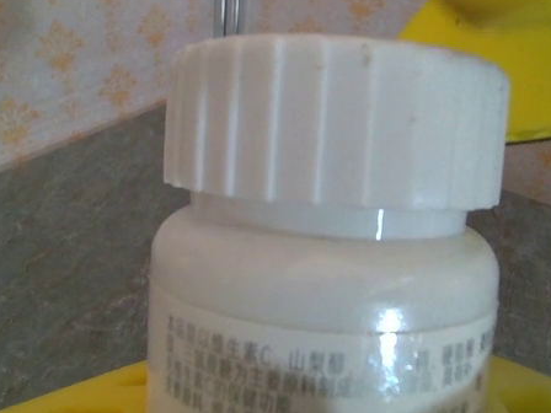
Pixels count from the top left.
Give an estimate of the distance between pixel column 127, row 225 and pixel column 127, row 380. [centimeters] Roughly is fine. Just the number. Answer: 38
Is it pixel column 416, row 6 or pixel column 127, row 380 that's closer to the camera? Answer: pixel column 127, row 380
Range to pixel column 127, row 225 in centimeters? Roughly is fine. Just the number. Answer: 44
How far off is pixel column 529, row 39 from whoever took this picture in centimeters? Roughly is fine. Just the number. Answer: 11
